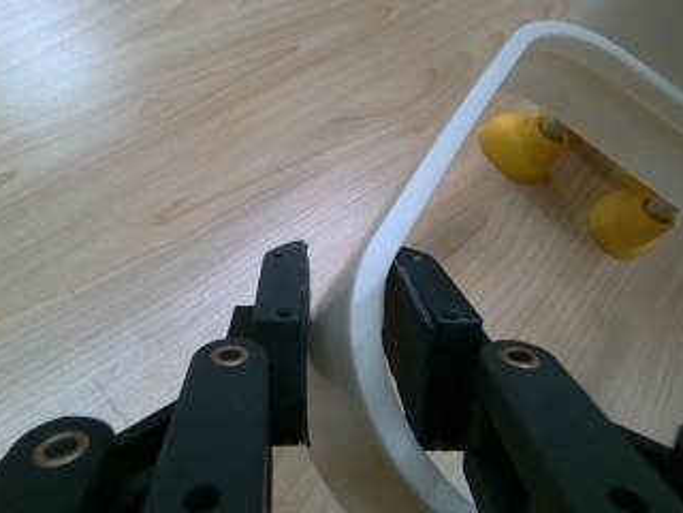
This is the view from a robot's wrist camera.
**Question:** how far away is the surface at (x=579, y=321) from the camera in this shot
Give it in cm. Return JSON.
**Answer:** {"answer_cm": 24.5}

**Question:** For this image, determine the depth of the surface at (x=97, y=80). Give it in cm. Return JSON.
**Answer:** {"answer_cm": 22.6}

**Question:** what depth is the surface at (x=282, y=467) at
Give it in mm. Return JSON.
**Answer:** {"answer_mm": 168}

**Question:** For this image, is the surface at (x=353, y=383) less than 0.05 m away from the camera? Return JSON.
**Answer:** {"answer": false}

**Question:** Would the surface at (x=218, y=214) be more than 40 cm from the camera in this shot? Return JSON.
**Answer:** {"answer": false}

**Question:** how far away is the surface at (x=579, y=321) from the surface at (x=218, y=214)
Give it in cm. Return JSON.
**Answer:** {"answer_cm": 18.8}

